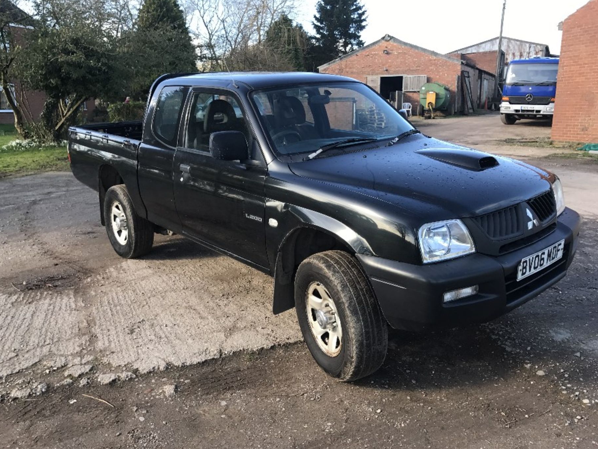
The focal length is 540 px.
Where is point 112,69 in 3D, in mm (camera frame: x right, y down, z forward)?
(-5422, -4514, 15686)

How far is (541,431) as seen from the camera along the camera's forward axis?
284 cm

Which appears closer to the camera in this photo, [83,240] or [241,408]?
[241,408]

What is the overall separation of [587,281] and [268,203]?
3079 mm

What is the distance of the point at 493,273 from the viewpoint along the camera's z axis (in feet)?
9.66

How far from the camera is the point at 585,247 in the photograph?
18.8 feet

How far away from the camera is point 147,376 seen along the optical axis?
3541mm

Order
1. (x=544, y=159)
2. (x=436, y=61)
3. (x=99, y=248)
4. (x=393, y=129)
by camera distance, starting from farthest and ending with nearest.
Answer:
1. (x=436, y=61)
2. (x=544, y=159)
3. (x=99, y=248)
4. (x=393, y=129)

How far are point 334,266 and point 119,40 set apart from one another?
15.4 m

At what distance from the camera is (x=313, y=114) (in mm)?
4207

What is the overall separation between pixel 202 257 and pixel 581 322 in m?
3.70

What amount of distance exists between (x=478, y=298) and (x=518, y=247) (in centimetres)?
48

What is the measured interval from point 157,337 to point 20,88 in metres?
16.6

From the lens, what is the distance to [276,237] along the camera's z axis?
3687mm

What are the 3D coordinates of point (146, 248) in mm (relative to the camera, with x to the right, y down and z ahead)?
(-1657, 265, 5821)

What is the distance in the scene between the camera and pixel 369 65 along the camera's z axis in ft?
117

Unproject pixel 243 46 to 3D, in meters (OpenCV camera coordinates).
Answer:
(-3.60, -11.61, 35.13)

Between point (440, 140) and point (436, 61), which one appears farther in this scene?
point (436, 61)

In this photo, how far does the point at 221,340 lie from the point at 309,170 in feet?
4.74

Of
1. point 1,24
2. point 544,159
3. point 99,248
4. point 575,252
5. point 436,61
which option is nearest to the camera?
point 575,252

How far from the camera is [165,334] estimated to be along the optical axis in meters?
4.13

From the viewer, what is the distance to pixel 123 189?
5.65 metres

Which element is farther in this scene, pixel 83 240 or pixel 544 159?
pixel 544 159
